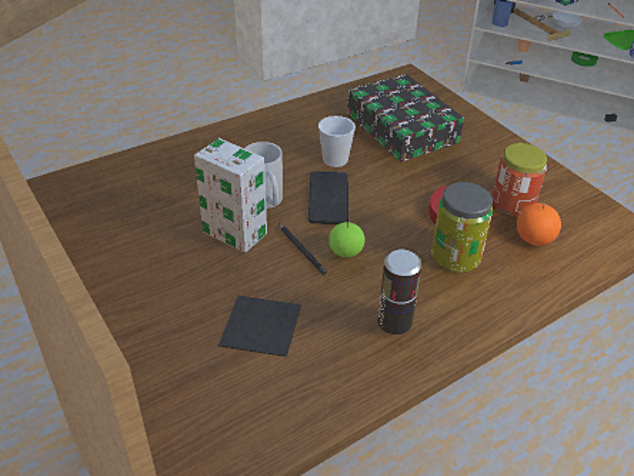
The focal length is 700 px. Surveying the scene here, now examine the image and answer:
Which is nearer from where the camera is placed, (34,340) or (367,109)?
(367,109)

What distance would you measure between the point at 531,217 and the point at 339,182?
14.37 inches

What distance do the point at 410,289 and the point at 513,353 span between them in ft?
3.74

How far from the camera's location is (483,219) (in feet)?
3.54

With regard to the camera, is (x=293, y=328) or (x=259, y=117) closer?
(x=293, y=328)

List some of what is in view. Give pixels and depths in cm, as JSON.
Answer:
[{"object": "cup", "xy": [336, 145], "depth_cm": 132.4}, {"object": "box", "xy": [404, 116], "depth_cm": 139.7}, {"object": "phone", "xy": [329, 197], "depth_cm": 128.2}, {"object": "tile", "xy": [260, 326], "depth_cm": 106.0}]

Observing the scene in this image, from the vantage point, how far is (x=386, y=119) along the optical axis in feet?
4.55

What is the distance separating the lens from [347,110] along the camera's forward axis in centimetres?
150.7

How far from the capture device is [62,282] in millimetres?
667

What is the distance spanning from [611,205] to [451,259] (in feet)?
1.28

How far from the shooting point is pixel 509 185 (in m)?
1.22

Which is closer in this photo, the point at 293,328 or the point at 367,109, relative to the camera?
the point at 293,328

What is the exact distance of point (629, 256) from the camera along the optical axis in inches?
46.79

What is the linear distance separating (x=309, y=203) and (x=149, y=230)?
0.28 meters

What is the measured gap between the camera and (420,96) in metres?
1.46

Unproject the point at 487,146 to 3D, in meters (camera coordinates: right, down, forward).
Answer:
(0.359, -0.192, 1.432)

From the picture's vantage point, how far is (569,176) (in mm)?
1360

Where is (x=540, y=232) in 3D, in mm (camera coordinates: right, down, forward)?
(381, -10, 1161)
